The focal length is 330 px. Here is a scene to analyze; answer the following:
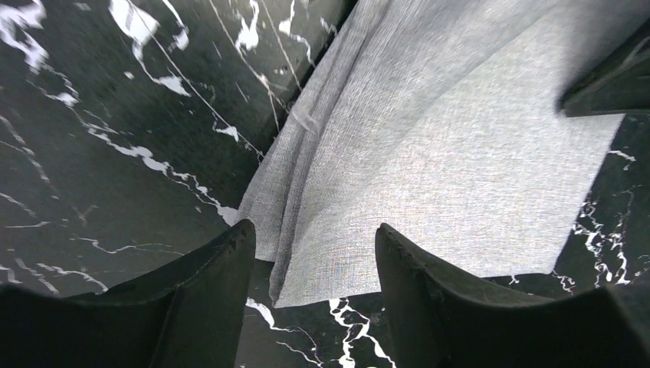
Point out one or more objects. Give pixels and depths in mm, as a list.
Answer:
- napkin (444,153): 206 mm

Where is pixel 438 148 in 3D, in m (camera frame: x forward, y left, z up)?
(0.203, -0.073, 0.024)

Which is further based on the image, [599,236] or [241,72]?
[599,236]

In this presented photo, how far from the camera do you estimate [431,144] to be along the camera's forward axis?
0.660 ft

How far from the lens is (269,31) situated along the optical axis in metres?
0.155

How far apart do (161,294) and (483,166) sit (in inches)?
8.22

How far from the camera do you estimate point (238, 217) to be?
0.611ft

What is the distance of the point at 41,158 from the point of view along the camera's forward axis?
15.1 centimetres

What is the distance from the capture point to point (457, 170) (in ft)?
0.701

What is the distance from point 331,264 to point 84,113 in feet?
0.491

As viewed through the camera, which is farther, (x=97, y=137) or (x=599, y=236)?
(x=599, y=236)

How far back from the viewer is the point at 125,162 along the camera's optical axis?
16.2 centimetres

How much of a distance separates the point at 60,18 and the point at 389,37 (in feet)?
0.448

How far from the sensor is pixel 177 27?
145mm

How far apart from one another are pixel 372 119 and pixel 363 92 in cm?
1.3

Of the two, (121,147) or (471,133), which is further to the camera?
(471,133)

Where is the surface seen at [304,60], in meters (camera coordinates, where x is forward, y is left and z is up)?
(0.165, 0.007, 0.063)

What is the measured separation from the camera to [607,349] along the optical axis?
3.4cm
